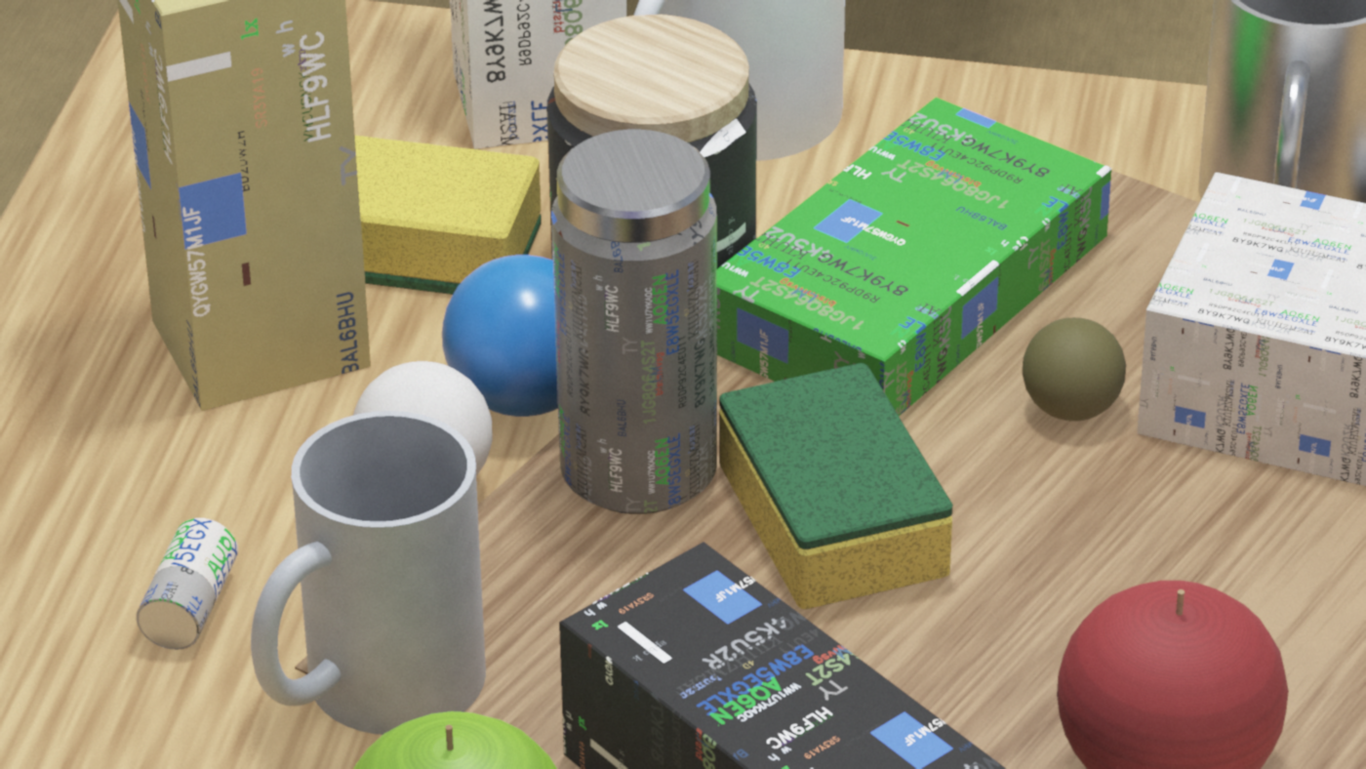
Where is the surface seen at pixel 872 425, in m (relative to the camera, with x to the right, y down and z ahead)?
(0.076, 0.017, 1.641)

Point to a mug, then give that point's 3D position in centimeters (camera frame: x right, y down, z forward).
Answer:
(381,577), at (-11.1, 7.1, 150.7)

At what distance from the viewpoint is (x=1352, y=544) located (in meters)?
1.639

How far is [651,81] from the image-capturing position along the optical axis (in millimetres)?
1706

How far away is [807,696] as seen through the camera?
1470 mm

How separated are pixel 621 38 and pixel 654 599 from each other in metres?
0.315

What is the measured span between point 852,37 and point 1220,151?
1.366 metres

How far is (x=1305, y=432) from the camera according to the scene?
166.1 cm

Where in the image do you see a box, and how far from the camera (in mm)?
(912, 254), 1731 mm

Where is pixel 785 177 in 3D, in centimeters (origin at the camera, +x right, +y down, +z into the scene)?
(4.6, -9.3, 184.5)

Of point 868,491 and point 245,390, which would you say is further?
point 245,390

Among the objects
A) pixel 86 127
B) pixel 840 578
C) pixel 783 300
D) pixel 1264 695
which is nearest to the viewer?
pixel 1264 695

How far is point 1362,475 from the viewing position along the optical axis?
1.664 metres

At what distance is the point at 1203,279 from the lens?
1669mm

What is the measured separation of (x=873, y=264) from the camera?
5.662ft

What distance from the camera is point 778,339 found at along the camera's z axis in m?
1.708

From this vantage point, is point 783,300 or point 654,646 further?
point 783,300

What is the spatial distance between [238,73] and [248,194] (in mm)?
58

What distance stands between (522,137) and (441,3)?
4.407 ft
